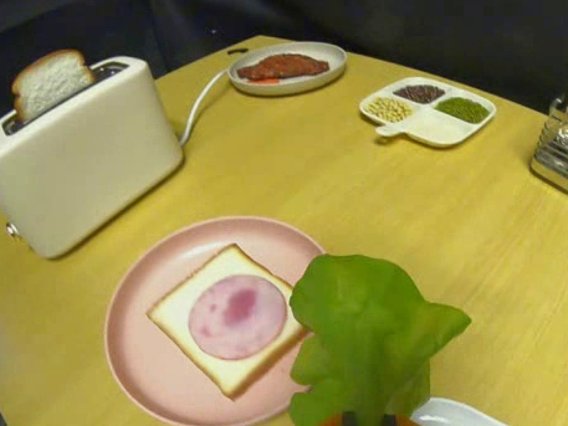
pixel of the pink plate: (142, 363)
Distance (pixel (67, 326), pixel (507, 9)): 725 mm
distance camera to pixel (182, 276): 368 mm
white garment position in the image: not in this picture
